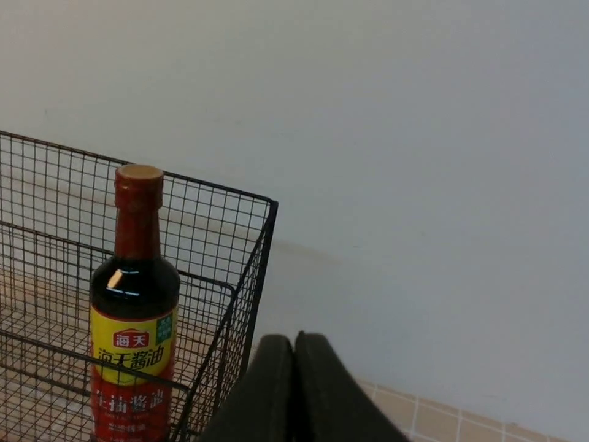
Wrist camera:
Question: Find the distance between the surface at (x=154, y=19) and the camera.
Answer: roughly 57.6 centimeters

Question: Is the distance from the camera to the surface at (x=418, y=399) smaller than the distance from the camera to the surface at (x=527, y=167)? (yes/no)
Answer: no

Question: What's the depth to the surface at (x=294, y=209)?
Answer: roughly 61.9 centimeters

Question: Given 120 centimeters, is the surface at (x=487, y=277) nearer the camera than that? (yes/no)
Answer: yes

